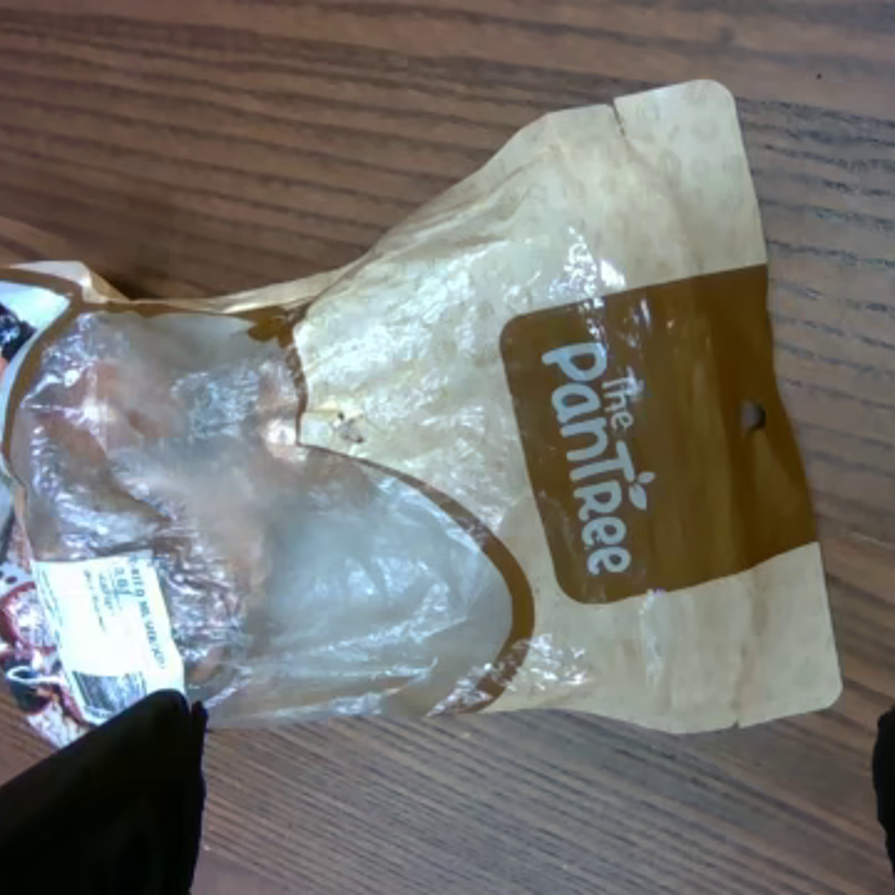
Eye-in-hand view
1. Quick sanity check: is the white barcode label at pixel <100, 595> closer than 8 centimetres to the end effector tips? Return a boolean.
False
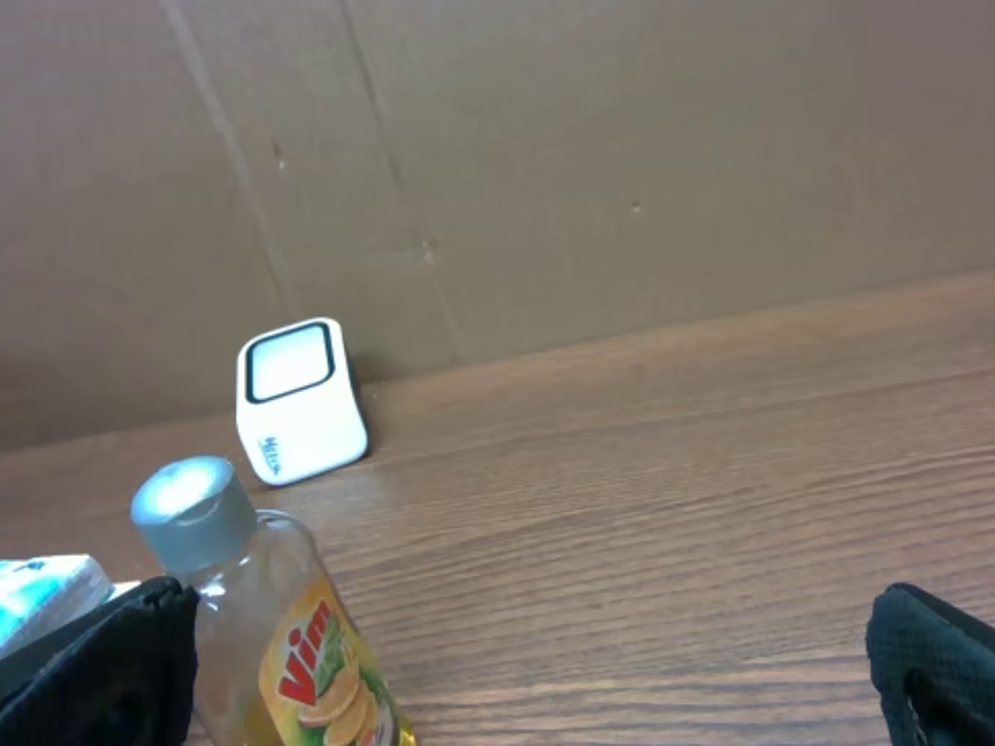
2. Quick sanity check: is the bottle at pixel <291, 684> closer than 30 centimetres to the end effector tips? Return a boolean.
True
